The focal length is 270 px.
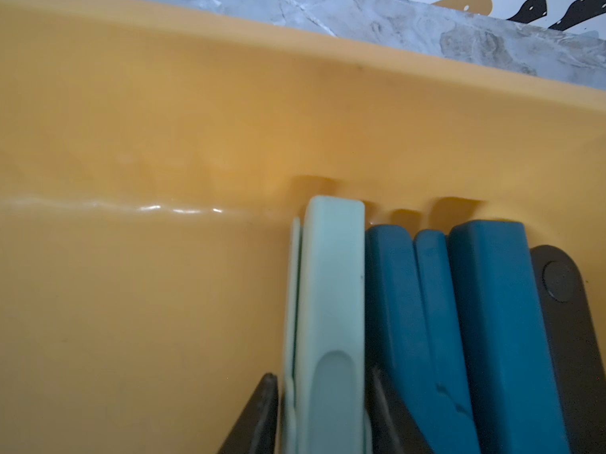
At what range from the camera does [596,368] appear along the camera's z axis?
87 millimetres

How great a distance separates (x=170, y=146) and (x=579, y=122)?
0.416 ft

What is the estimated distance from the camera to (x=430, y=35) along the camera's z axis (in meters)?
0.17

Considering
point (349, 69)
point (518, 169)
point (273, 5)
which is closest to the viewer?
point (349, 69)

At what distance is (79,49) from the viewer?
0.233 ft

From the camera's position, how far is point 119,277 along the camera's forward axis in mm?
103

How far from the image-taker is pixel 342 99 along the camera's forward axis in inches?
2.97

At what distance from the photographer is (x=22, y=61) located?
2.93 inches

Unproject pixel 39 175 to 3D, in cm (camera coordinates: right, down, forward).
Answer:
(-9.5, -1.7, 10.4)

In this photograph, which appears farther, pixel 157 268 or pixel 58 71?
pixel 157 268

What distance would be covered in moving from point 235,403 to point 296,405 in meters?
0.04

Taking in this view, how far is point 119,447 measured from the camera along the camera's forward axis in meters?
0.09

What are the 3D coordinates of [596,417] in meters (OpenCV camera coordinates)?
(0.100, 0.060, 0.083)

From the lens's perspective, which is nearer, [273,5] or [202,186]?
[202,186]

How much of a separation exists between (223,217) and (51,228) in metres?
0.06

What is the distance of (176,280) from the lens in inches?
4.15

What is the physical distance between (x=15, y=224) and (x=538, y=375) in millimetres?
185
